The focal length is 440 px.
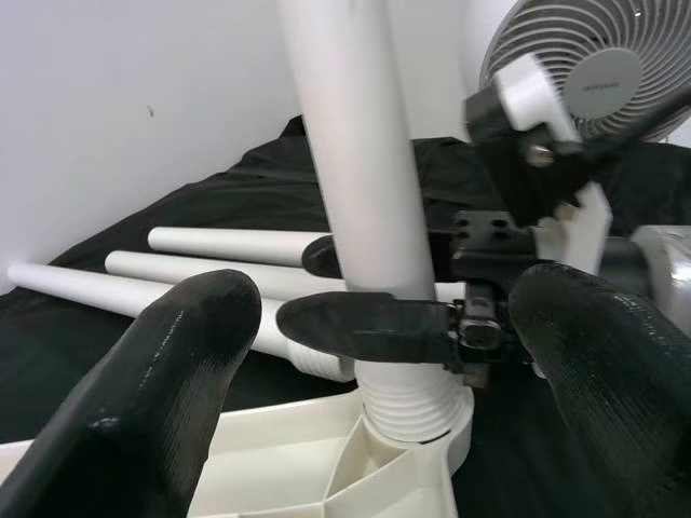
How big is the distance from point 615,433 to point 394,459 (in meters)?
0.16

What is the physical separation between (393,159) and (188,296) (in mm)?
109

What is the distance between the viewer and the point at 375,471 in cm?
22.1

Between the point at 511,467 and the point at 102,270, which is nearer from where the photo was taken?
the point at 511,467

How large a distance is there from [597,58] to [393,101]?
1.375 feet

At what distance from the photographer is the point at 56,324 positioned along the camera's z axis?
0.43 meters

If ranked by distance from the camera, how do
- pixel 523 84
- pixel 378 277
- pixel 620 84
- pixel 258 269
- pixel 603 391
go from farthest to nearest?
pixel 620 84
pixel 258 269
pixel 378 277
pixel 523 84
pixel 603 391

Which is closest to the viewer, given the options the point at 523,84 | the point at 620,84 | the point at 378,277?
the point at 523,84

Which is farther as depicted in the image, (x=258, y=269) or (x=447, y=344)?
(x=258, y=269)

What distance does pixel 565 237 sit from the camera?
164 millimetres

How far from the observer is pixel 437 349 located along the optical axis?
0.549 ft

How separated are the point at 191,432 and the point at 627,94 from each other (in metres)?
0.56

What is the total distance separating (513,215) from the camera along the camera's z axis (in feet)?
0.55

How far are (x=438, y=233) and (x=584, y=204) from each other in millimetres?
66

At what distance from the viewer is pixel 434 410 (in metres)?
0.20

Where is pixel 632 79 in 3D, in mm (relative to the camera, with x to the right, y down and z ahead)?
(305, -193, 464)

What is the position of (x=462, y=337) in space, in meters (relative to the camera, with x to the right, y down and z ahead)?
(0.043, 0.030, 0.164)

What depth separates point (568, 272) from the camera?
89 millimetres

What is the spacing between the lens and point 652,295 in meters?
0.17

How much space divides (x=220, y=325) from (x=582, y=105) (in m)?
0.54

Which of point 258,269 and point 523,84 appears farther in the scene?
point 258,269

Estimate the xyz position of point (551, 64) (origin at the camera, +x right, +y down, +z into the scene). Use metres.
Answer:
(0.225, -0.215, 0.479)

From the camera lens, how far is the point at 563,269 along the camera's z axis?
3.63 inches
